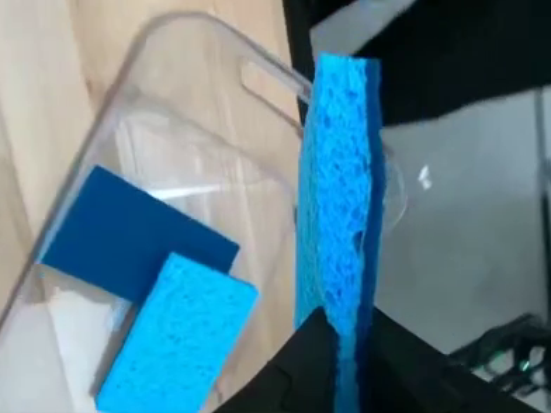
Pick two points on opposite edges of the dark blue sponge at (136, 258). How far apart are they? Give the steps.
Real size: about 6.2 cm
Endpoints: (116, 294), (167, 205)
Apparent size = sqrt((167 - 116)^2 + (294 - 205)^2) = 103 px
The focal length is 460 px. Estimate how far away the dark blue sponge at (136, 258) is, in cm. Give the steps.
Depth = focal length * real size / apparent size = 460 * 6.2 / 103 = 27.7 cm
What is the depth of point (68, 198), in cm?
26.7
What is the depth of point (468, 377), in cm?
6.9
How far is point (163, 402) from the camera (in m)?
0.277
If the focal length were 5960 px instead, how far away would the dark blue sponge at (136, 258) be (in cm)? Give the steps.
Depth = focal length * real size / apparent size = 5960 * 6.2 / 103 = 358.8 cm
